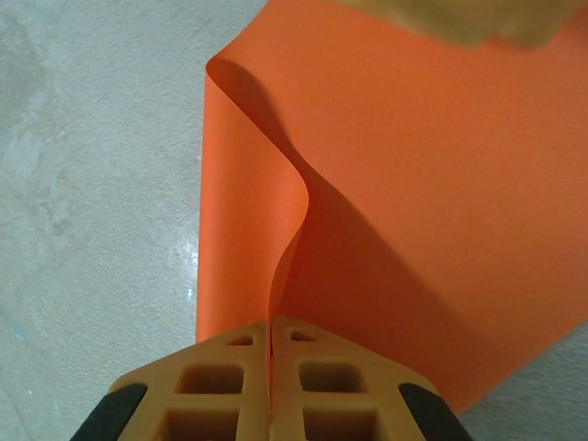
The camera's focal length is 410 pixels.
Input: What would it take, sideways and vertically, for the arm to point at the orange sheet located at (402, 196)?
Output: 1.0 inches right, 1.4 inches up
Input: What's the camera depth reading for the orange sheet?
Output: approximately 3.2 inches
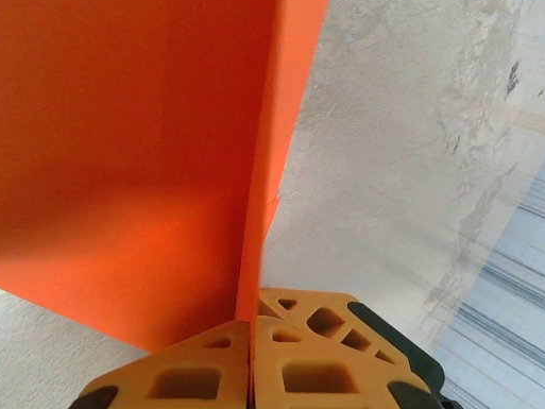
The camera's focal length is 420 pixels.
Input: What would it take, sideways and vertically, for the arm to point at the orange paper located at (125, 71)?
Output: 1.0 inches left, 2.2 inches up
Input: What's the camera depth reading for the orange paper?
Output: approximately 3.4 inches
